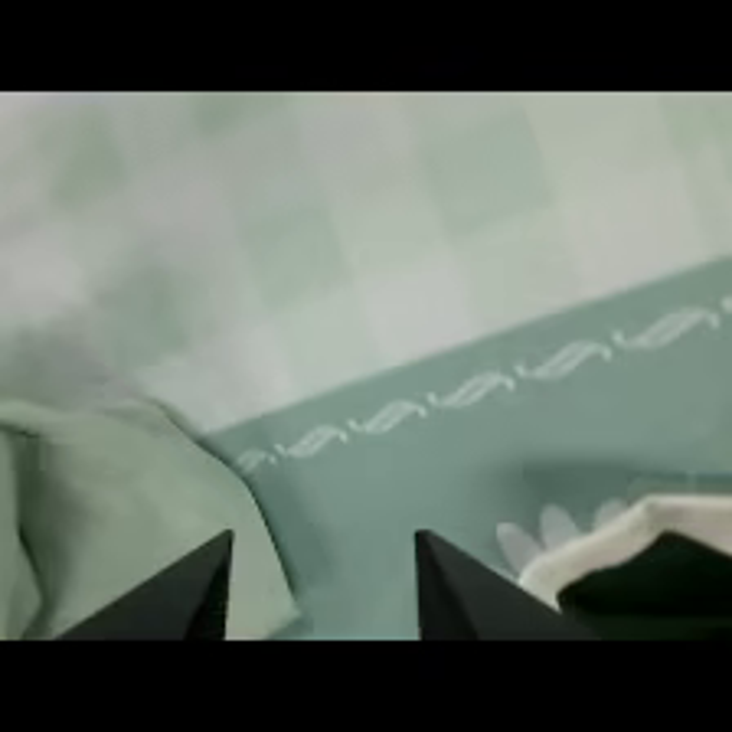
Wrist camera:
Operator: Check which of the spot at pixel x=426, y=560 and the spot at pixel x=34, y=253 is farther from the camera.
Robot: spot at pixel x=34, y=253
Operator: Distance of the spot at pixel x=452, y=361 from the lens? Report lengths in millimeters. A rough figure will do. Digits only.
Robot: 302
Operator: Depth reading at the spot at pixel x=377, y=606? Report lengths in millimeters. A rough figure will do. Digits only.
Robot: 335
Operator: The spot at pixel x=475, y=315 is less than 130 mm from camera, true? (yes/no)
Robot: no
